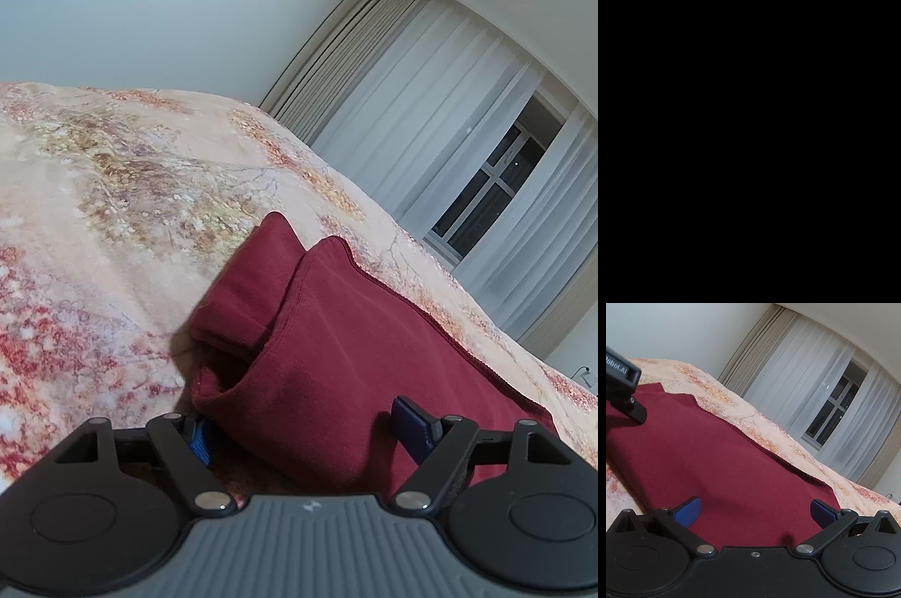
Operator: How far back from the floral bedspread at pixel [57, 240] is the spot at pixel [178, 256] along the optical axis, in cm?
Robot: 5.7 centimeters
Operator: Not the pixel distance, the real one: how far is the spot at pixel [324, 423] from the spot at pixel [486, 228], in cm?
Robot: 314.8 centimeters
Operator: How far is the spot at pixel [299, 358] from me, looking through this camera, in cm?
Robot: 12.6 centimeters
Operator: Find the distance between the spot at pixel [486, 228] and the camera. Use cm.
Robot: 269.4 centimeters
Operator: Which is nearest the camera out of the spot at pixel [299, 413] and the spot at pixel [268, 255]?
Robot: the spot at pixel [299, 413]
Operator: Say the depth of the spot at pixel [325, 435]. Use cm.
Robot: 11.0 centimeters
Operator: Between the floral bedspread at pixel [57, 240] and the spot at pixel [268, 255], what's the distance, in cm?
Robot: 11.6 centimeters
